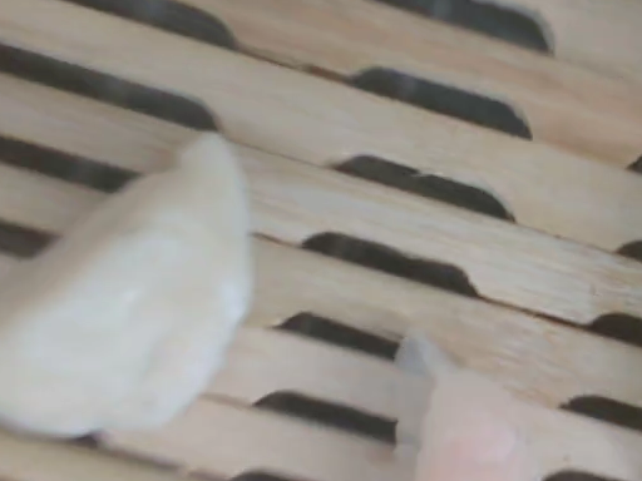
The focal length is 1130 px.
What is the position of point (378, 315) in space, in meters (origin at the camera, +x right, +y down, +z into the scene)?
(0.010, 0.013, 0.196)

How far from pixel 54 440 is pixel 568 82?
10.6 cm

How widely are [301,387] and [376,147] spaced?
4.3cm

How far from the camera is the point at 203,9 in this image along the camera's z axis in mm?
195

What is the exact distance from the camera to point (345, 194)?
196mm

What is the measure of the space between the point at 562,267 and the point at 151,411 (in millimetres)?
73

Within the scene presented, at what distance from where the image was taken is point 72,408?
0.604 ft

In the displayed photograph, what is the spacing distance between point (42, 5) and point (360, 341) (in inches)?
3.00

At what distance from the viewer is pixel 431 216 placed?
19.6 centimetres

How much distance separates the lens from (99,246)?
0.598 ft

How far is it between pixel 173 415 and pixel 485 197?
6.4cm

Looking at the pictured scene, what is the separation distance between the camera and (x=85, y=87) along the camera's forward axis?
19.6 cm

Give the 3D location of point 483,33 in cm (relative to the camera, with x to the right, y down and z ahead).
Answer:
(2.8, -3.6, 19.6)

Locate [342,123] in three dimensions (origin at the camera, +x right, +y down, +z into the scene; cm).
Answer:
(0.4, -2.0, 19.6)

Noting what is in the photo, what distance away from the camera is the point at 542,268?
19.4 cm

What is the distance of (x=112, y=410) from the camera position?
7.30 inches

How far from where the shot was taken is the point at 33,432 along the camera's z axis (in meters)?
0.191

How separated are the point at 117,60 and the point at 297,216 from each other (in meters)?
0.039
